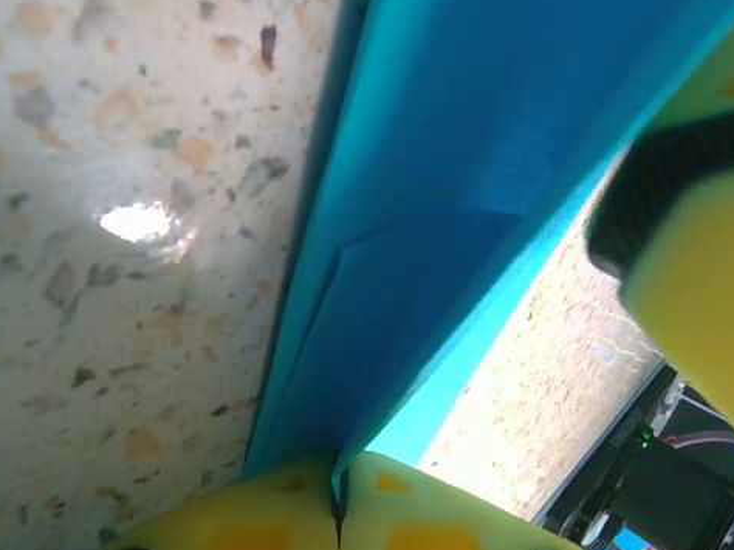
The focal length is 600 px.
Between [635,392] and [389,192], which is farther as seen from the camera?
[635,392]

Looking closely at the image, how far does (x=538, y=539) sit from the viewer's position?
2.58 inches

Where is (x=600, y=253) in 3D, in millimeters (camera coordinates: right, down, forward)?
(24, -2, 65)

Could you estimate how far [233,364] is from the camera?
67mm

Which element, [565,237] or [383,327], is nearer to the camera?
[383,327]

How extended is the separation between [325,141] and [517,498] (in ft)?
0.718

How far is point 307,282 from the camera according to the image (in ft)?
0.224

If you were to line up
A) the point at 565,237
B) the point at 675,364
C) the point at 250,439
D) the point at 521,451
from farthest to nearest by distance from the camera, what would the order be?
the point at 521,451, the point at 565,237, the point at 250,439, the point at 675,364

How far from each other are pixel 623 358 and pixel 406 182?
26.1 centimetres

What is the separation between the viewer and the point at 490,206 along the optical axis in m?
0.067

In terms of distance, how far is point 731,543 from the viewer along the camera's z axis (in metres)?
0.361

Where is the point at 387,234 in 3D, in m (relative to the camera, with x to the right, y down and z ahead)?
(0.002, -0.005, 0.069)

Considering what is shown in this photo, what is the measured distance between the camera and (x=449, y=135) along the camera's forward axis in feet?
0.212

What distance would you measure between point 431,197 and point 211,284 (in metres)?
0.026

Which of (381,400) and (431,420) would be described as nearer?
(381,400)

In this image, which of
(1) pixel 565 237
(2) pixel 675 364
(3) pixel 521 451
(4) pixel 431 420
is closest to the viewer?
(2) pixel 675 364

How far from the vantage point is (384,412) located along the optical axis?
0.255 feet

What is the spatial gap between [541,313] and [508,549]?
0.094 meters

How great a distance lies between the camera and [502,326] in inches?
4.92

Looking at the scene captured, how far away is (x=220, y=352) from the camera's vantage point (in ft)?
0.212

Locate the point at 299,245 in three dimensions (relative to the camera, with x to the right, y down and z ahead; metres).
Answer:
(-0.008, -0.003, 0.067)

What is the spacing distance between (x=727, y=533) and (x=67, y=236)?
42.9 centimetres

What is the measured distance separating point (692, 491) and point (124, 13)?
433mm
